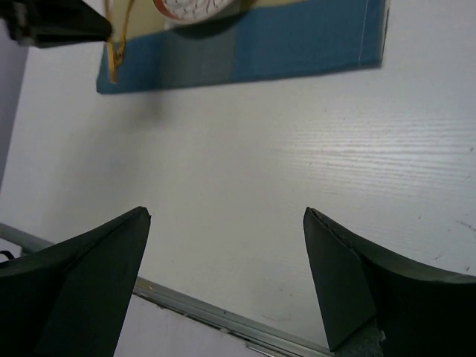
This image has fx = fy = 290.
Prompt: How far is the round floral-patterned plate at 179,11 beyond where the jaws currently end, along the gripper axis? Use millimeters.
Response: 388 millimeters

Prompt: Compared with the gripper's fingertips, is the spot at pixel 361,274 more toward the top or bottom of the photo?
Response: bottom

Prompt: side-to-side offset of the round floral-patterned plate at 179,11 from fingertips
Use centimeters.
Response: left 8.4 centimeters

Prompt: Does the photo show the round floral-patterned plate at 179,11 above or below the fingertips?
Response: above

